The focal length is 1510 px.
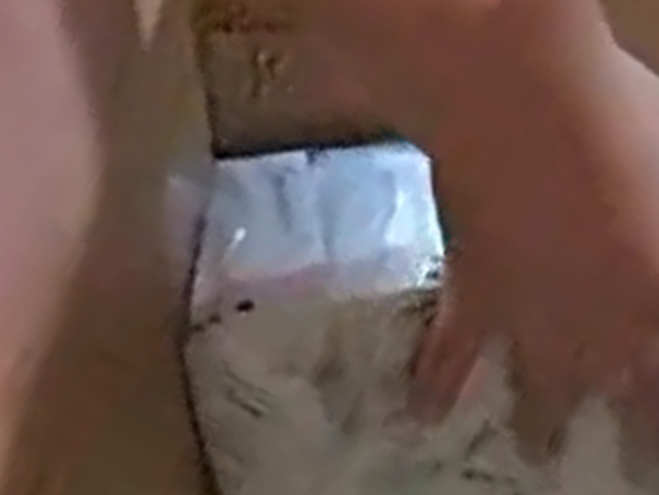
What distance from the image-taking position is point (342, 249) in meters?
0.477

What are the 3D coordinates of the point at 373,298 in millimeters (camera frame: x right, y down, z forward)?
(14, 16, 461)

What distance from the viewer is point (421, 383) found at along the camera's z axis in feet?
1.560

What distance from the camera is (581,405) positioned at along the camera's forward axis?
48.0cm

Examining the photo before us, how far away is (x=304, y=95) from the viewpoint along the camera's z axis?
20.73 inches

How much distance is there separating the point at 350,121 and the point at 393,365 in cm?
10.0

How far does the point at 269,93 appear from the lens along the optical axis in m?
0.526

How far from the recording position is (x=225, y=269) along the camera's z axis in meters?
0.466

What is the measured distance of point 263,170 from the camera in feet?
1.705

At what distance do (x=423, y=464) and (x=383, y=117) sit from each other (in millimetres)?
121

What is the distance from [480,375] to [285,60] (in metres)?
0.130

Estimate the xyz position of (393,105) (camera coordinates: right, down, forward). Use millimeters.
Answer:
(22, -49, 527)

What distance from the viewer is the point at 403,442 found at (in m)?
0.494

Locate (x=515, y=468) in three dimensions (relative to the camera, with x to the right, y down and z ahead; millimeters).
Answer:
(63, 74, 504)

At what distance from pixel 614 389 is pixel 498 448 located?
0.047 m

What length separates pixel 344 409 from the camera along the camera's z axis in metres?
0.485
